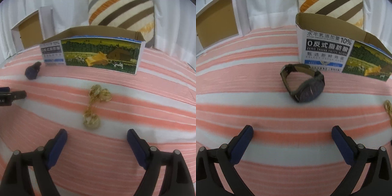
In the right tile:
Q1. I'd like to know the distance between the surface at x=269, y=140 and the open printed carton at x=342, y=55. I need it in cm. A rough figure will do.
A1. 17 cm

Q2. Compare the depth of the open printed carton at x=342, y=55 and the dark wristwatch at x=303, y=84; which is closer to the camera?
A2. The nearer one is the dark wristwatch.

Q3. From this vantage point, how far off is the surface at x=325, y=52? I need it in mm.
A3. Somewhere near 137 mm.

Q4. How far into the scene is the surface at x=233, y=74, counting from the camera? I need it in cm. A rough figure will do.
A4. Roughly 17 cm.

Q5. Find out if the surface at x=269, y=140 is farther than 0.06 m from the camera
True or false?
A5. true

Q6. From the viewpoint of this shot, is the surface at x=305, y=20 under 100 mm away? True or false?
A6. false

